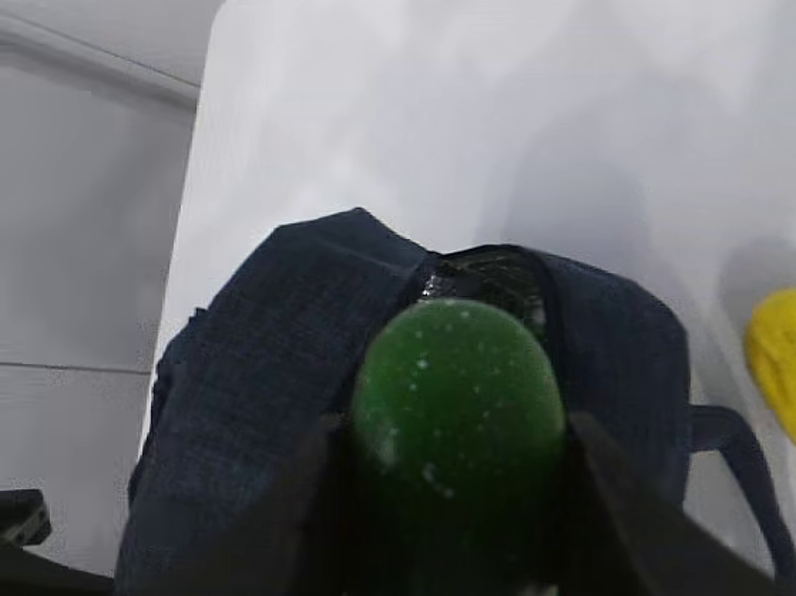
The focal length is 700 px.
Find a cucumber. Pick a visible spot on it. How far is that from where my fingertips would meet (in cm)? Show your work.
Where the fingertips would meet: pixel (452, 462), depth ~ 12.1 cm
Cucumber: pixel (457, 430), depth ~ 9.9 cm
Forward = object depth - fingertip depth = 9.9 - 12.1 = -2.2 cm
Right of the fingertips ~ 0.1 cm
Down from the fingertips ~ -0.9 cm
Straight-line distance = sqrt(forward**2 + right**2 + down**2) = sqrt((-2.2)**2 + 0.1**2 + (-0.9)**2) = 2.4 cm
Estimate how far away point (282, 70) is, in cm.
64.0
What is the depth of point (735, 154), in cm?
33.5
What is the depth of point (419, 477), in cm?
9.8
